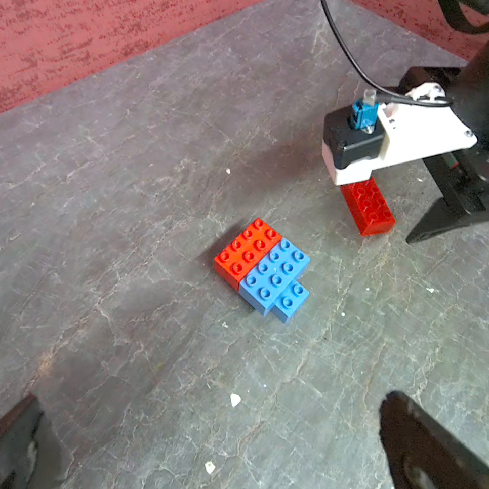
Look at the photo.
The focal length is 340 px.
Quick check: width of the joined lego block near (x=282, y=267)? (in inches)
approximately 1.3 inches
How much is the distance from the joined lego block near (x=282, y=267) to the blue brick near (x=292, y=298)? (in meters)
approximately 0.030 meters
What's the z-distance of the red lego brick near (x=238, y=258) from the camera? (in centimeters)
approximately 31.5 centimeters
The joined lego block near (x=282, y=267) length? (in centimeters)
approximately 6.6 centimeters
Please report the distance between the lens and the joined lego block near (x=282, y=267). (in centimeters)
approximately 30.7 centimeters
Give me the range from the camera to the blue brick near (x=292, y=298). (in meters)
approximately 0.312 meters
